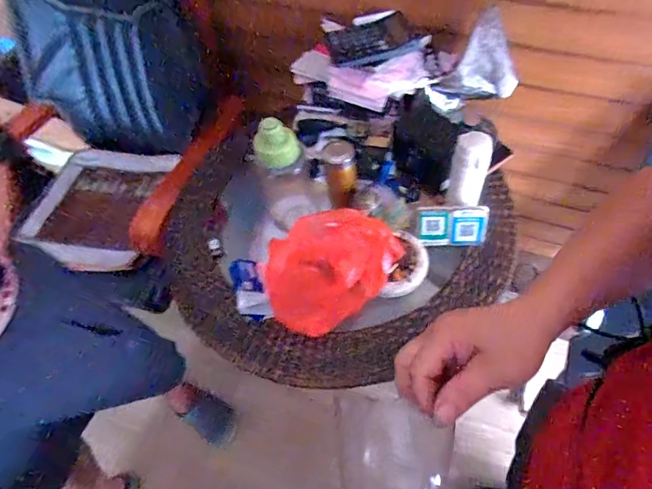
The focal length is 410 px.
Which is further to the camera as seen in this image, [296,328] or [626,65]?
[626,65]

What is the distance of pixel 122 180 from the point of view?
139.1cm

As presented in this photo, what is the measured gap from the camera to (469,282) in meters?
0.832

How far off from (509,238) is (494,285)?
4.74 inches

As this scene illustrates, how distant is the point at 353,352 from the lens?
773 mm

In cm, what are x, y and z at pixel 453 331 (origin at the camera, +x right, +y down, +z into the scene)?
(10.0, 6.9, 31.5)

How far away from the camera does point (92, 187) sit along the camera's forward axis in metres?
1.367

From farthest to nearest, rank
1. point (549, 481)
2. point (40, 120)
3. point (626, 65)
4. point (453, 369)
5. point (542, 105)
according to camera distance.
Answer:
1. point (40, 120)
2. point (542, 105)
3. point (626, 65)
4. point (549, 481)
5. point (453, 369)

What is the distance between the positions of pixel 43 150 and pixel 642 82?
217.3 cm

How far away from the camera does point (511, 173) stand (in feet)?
4.157

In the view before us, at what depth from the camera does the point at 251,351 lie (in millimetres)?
792

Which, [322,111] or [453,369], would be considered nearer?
[453,369]

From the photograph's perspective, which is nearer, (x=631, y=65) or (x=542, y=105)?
(x=631, y=65)

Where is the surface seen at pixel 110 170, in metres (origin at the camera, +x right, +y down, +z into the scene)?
(-0.690, -0.237, 1.407)

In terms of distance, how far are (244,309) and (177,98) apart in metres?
0.818

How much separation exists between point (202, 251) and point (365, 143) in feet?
1.505

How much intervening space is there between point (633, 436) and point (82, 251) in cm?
132.0

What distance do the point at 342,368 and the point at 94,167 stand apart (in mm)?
1125

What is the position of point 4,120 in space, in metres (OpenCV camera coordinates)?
(-1.330, -0.517, 1.860)

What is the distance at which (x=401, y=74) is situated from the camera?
93.4cm

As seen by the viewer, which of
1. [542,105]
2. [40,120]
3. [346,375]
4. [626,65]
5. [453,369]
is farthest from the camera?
[40,120]

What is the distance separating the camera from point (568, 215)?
133.2 centimetres

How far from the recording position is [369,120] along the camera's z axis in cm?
100.2
